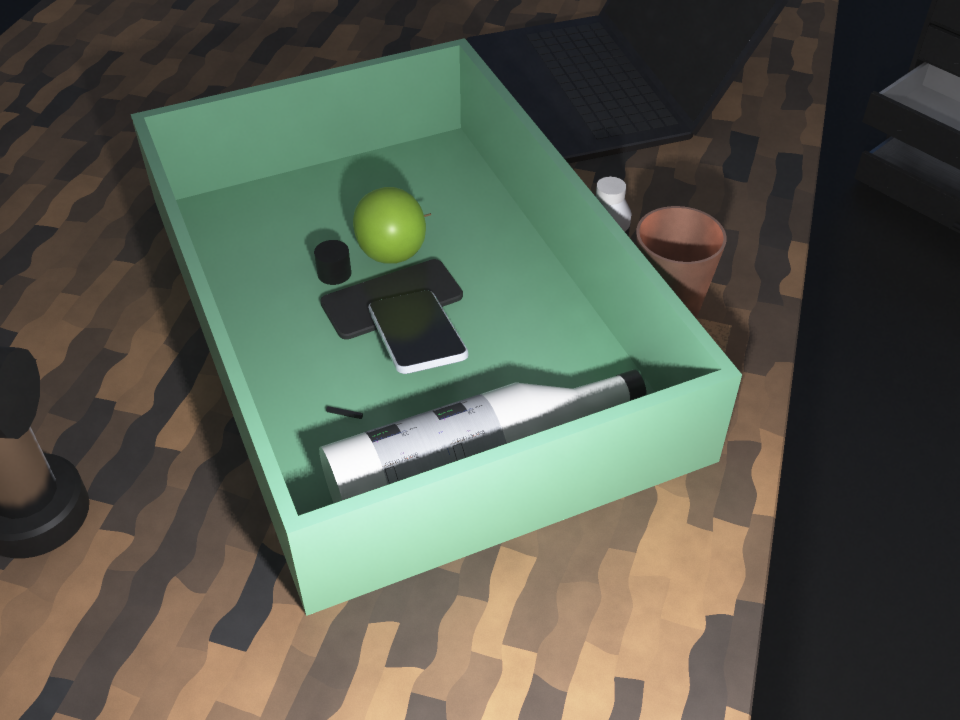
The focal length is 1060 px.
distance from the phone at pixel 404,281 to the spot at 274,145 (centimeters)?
26.1 centimetres
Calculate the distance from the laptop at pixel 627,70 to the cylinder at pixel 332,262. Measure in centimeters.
54.5 centimetres
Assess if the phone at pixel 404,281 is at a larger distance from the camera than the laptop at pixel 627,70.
No
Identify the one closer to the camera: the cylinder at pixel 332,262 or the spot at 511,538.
The spot at 511,538
